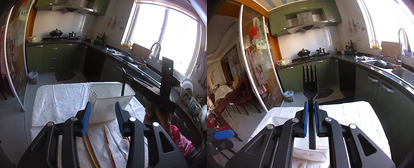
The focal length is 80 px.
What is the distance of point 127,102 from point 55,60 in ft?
5.72

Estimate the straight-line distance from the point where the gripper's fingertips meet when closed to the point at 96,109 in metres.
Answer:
0.10

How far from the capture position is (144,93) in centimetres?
14.8

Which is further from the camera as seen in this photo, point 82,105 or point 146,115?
point 82,105

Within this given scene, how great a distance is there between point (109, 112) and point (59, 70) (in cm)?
182.5

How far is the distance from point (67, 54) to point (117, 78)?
1273mm

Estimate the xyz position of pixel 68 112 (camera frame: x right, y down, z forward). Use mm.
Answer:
(-146, 116, 297)

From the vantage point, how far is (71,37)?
1.57 meters

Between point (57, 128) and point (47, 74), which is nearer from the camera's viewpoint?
point (57, 128)

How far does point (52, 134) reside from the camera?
49 mm

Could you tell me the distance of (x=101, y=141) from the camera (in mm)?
234

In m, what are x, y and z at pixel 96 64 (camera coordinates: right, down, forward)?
(-0.110, -0.327, 1.299)

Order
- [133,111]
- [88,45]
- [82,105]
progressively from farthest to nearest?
1. [88,45]
2. [133,111]
3. [82,105]

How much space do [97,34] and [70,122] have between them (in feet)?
7.42

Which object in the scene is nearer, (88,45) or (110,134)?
(110,134)

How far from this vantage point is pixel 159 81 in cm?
89.3

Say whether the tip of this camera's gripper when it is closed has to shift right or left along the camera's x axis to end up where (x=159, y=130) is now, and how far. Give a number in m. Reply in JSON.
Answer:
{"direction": "right", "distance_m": 0.056}

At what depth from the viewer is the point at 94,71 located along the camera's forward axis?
1.38 meters

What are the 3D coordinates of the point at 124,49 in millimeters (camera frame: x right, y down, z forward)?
(437, -707, 1446)

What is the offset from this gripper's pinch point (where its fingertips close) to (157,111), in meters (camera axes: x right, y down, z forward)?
(0.119, 0.023, 0.005)

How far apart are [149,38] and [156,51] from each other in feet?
0.91

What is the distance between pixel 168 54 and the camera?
2.926 feet

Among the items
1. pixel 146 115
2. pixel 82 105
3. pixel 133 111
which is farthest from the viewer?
pixel 133 111

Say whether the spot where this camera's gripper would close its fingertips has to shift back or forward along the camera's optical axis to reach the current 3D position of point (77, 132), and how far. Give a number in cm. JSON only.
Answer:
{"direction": "back", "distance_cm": 7.0}

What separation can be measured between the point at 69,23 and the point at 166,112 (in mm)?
2378

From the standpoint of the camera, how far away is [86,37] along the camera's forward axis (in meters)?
2.00

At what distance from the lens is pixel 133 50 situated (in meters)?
1.24
